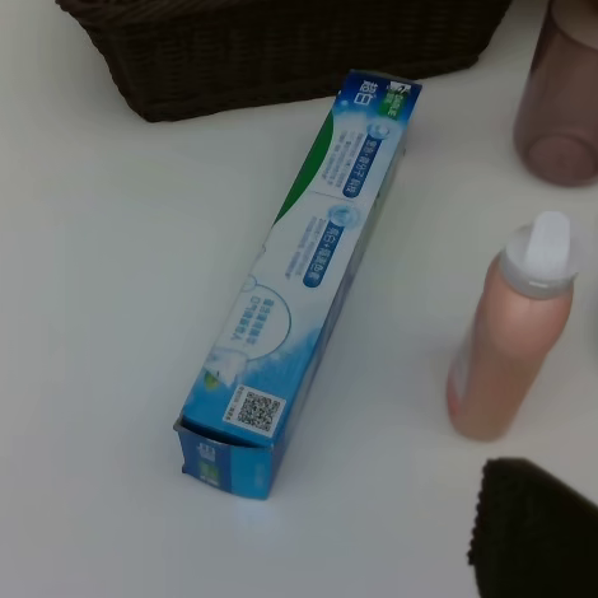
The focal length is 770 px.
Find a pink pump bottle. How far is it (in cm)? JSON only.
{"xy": [524, 308], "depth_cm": 29.2}
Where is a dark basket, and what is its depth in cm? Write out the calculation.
Position in the image: (191, 51)
Opposite edges: (102, 54), (479, 54)
Size in the image = 479 − 102 = 377 px
Actual size ≈ 23.9 cm
Depth = focal length × actual size / size in the image = 770 × 23.9 / 377 = 48.8 cm
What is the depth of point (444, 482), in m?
0.353
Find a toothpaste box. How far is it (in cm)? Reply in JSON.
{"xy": [247, 397], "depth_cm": 31.7}
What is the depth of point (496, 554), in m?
0.114
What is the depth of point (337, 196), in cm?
38.1
